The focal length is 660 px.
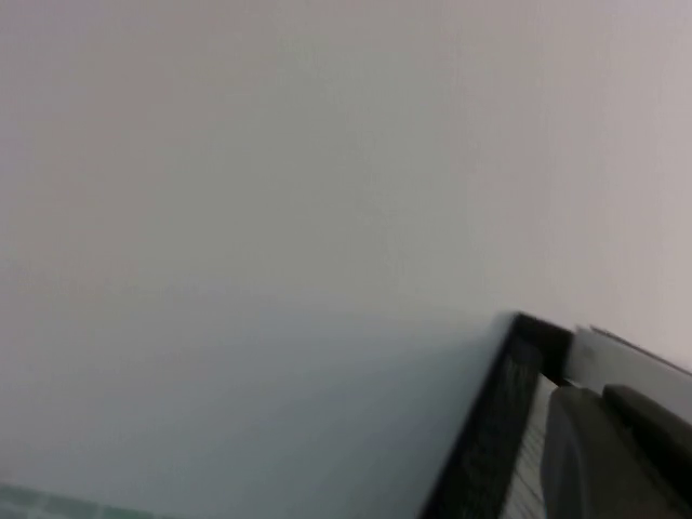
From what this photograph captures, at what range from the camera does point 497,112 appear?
564mm

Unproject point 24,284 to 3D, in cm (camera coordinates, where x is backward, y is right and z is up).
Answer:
(-56.2, -27.4, -1.6)

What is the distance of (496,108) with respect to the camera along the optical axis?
563 millimetres

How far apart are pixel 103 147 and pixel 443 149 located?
287 mm

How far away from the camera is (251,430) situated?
1.972 feet

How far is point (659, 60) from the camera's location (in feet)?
1.823

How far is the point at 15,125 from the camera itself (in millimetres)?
541

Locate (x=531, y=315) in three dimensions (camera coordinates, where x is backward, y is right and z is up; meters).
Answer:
(-0.609, 0.169, -0.045)

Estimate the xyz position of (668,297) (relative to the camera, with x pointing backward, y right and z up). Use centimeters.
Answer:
(-61.7, 29.8, -2.9)

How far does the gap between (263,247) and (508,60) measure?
26.2 cm

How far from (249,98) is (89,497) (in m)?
0.390

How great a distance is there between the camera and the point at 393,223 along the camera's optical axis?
22.91 inches

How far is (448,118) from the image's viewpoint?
1.850ft

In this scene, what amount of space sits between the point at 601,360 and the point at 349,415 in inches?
8.87

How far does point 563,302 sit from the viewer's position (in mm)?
610

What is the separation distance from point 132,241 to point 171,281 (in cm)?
4.7

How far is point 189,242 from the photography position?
22.53 inches

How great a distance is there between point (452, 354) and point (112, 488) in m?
0.333
